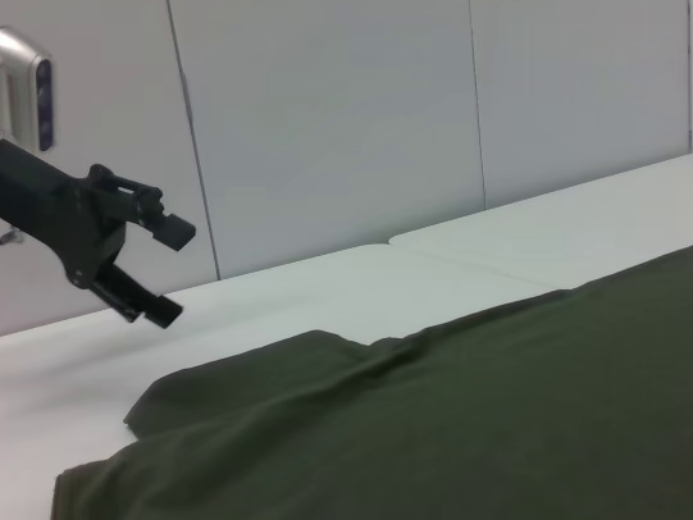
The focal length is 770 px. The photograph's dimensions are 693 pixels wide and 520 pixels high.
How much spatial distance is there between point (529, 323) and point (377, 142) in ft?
1.324

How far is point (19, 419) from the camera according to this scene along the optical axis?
56.7 centimetres

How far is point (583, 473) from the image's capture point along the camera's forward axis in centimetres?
39.6

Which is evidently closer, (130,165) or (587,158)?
(130,165)

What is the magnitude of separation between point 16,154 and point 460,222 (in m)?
0.576

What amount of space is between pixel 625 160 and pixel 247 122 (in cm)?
60.8

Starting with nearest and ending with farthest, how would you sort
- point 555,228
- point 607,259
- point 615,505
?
point 615,505 < point 607,259 < point 555,228

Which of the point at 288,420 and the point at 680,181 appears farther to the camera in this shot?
the point at 680,181

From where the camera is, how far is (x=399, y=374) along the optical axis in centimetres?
53.9

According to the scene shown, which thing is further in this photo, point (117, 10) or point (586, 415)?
point (117, 10)

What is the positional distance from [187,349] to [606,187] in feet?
2.194

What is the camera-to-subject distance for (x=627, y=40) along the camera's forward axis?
1114mm

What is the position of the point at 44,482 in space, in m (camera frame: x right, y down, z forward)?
(-0.180, 0.133, 0.472)

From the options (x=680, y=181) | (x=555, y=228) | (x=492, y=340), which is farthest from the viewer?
(x=680, y=181)

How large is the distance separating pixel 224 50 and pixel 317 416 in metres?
0.485

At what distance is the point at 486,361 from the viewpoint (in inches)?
21.39

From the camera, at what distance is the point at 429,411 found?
1.574ft

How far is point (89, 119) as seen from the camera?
2.571 ft

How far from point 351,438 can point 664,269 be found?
1.246 ft

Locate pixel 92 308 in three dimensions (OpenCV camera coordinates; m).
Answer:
(-0.263, 0.050, 0.813)

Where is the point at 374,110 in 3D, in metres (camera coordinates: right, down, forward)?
(0.034, -0.181, 0.937)

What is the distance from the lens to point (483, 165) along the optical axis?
3.397 ft

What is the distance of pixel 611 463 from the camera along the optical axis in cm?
40.2
